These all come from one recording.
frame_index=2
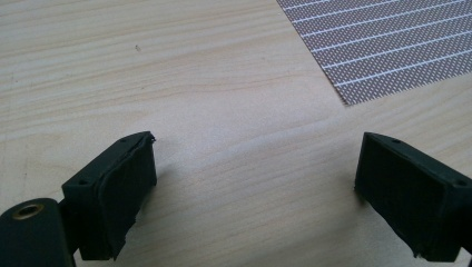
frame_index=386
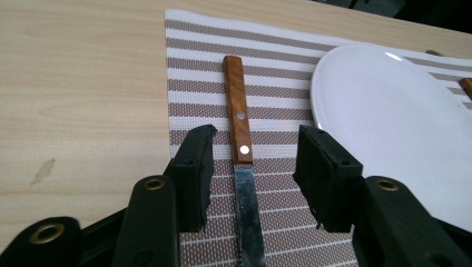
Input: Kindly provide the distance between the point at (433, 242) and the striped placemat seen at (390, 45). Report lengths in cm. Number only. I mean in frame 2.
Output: 11.4
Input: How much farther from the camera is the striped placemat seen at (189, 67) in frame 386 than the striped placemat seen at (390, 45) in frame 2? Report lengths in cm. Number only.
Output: 6.4
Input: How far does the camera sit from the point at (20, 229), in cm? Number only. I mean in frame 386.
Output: 12.0
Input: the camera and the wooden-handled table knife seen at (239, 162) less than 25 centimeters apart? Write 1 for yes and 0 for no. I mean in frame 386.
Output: 1
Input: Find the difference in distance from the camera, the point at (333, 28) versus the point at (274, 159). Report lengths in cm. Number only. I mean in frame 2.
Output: 3.7
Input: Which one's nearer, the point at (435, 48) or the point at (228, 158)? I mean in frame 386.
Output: point at (228, 158)
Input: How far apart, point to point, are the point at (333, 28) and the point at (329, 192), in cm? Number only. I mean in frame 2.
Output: 9.9
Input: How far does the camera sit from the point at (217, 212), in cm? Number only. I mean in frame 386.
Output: 15.0
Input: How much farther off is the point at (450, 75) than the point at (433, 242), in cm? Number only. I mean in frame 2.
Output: 6.4
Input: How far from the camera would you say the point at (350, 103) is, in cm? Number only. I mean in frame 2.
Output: 11.8
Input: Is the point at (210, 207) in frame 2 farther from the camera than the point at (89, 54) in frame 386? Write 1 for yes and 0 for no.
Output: 0
